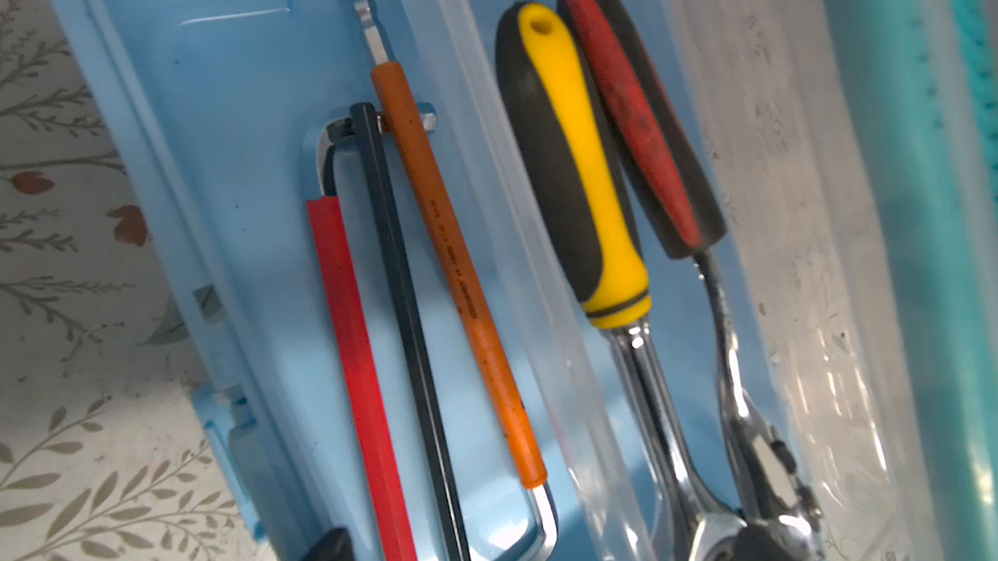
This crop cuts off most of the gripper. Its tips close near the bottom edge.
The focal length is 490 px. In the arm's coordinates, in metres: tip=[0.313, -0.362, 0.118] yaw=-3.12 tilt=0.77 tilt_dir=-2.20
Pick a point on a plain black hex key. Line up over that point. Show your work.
Plain black hex key: pixel (419, 367)
Going straight down, the gripper lands at: (399, 455)
Error right in the picture ≈ 0.005 m
Error up in the picture ≈ 0.029 m
Picture right, in the arm's axes = (cos(yaw), sin(yaw)) = (cos(-3.12), sin(-3.12)) = (-1.000, -0.022)
Picture up, in the arm's axes = (-sin(yaw), cos(yaw)) = (0.022, -1.000)
Move = error right × picture right + error up × picture up = 0.005 × (-1.000, -0.022) + 0.029 × (0.022, -1.000) = (-0.004, -0.029) m
New position = tip + move = (0.313, -0.362) + (-0.004, -0.029) = (0.309, -0.391) m
Distance to move = √((-0.004)² + (-0.029)²) = 0.029 m
Lined up to begin with (within 0.02 m)? 0.029 ≥ 0.02, so no
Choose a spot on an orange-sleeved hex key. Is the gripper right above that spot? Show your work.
Orange-sleeved hex key: pixel (472, 291)
Going straight down, the gripper lands at: (399, 455)
Error right in the picture ≈ 0.022 m
Error up in the picture ≈ 0.056 m
Picture right, in the arm's axes = (cos(yaw), sin(yaw)) = (cos(-3.12), sin(-3.12)) = (-1.000, -0.022)
Picture up, in the arm's axes = (-sin(yaw), cos(yaw)) = (0.022, -1.000)
Move = error right × picture right + error up × picture up = 0.022 × (-1.000, -0.022) + 0.056 × (0.022, -1.000) = (-0.021, -0.056) m
New position = tip + move = (0.313, -0.362) + (-0.021, -0.056) = (0.292, -0.418) m
Distance to move = √((-0.021)² + (-0.056)²) = 0.060 m
Lined up (within 0.02 m)? 0.060 ≥ 0.02, so no
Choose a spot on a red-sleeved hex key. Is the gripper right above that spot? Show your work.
Red-sleeved hex key: pixel (365, 382)
Going straight down, the gripper lands at: (399, 455)
Error right in the picture ≈ -0.014 m
Error up in the picture ≈ 0.025 m
Picture right, in the arm's axes = (cos(yaw), sin(yaw)) = (cos(-3.12), sin(-3.12)) = (-1.000, -0.022)
Picture up, in the arm's axes = (-sin(yaw), cos(yaw)) = (0.022, -1.000)
Move = error right × picture right + error up × picture up = -0.014 × (-1.000, -0.022) + 0.025 × (0.022, -1.000) = (0.015, -0.025) m
New position = tip + move = (0.313, -0.362) + (0.015, -0.025) = (0.328, -0.387) m
Distance to move = √(0.015² + (-0.025)²) = 0.029 m
Lined up (within 0.02 m)? 0.029 ≥ 0.02, so no
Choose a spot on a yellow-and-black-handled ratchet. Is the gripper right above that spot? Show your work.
Yellow-and-black-handled ratchet: pixel (577, 178)
Going straight down, the gripper lands at: (399, 455)
Error right in the picture ≈ 0.009 m
Error up in the picture ≈ 0.070 m
Picture right, in the arm's axes = (cos(yaw), sin(yaw)) = (cos(-3.12), sin(-3.12)) = (-1.000, -0.022)
Picture up, in the arm's axes = (-sin(yaw), cos(yaw)) = (0.022, -1.000)
Move = error right × picture right + error up × picture up = 0.009 × (-1.000, -0.022) + 0.070 × (0.022, -1.000) = (-0.007, -0.070) m
New position = tip + move = (0.313, -0.362) + (-0.007, -0.070) = (0.306, -0.432) m
Distance to move = √((-0.007)² + (-0.070)²) = 0.070 m
Lined up (within 0.02 m)? 0.070 ≥ 0.02, so no
